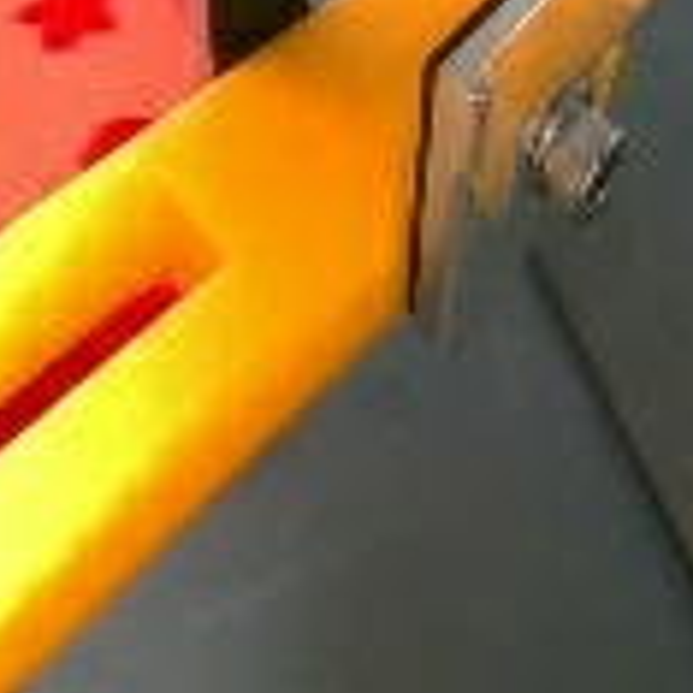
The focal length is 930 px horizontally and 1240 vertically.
Looking at this photo, what's the depth of pixel column 607, row 305, in millimetres? around 344 millimetres
How much is the distance from pixel column 281, row 447 to pixel column 251, row 263, in millimetres? around 207 millimetres
is pixel column 239, row 488 behind pixel column 151, row 139 depth-wise yep
Report the depth value at pixel column 79, row 210. [millimetres] around 130 millimetres
Has pixel column 281, row 447 got more than 400 millimetres of space between it and the camera? nope
What is the Euclidean distance between pixel column 79, row 210 and pixel column 151, row 139, in millimetres? around 16 millimetres
please estimate depth for pixel column 636, row 91
[millimetres] around 345 millimetres
Pixel column 607, row 305 and pixel column 239, row 488: distance, in millimetres? around 143 millimetres
